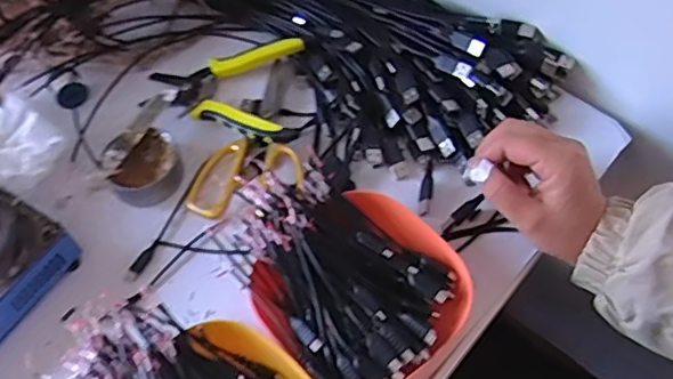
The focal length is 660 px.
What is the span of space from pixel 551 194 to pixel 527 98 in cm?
12.9

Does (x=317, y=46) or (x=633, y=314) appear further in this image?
(x=317, y=46)

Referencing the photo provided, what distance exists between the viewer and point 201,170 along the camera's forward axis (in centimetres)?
55.2

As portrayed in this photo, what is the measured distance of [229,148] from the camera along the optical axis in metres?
0.560

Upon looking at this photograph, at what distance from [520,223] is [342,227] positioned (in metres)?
0.126

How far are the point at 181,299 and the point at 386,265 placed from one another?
0.159m

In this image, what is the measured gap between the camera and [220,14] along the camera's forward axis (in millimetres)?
636

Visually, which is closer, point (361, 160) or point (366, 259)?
point (366, 259)

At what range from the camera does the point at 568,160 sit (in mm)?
452

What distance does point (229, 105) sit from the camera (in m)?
0.581

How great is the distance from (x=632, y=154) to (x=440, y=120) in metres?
0.182

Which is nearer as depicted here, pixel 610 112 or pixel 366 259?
pixel 366 259

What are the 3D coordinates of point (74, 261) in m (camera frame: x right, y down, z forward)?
(-0.206, 0.057, 0.522)

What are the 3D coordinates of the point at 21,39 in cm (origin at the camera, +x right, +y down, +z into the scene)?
(-28.3, -13.4, 59.3)

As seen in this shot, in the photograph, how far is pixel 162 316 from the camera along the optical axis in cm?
45.5

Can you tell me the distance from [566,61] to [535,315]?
495 mm

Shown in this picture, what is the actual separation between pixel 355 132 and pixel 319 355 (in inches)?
7.67

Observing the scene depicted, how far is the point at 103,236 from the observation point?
53.2cm

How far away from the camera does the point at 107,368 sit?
427 millimetres

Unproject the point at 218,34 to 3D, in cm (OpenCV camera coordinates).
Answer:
(-11.2, -14.7, 62.8)

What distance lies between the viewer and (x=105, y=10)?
618 millimetres
